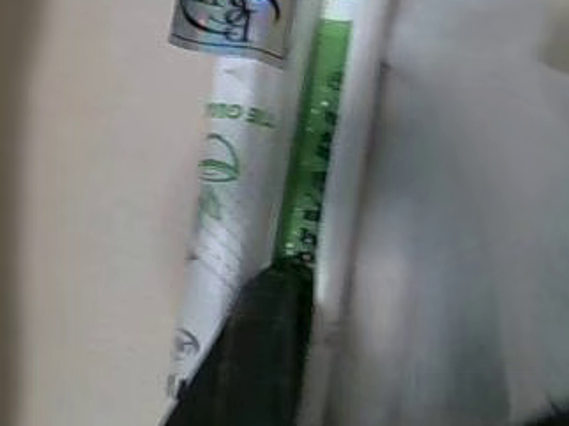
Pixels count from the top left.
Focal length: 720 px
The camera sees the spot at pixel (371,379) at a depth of 99 mm.
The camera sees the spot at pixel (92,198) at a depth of 120 mm.
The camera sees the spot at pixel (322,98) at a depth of 97 mm.
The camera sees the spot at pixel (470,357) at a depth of 89 mm.
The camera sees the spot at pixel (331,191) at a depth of 98 mm.
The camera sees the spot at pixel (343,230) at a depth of 99 mm.
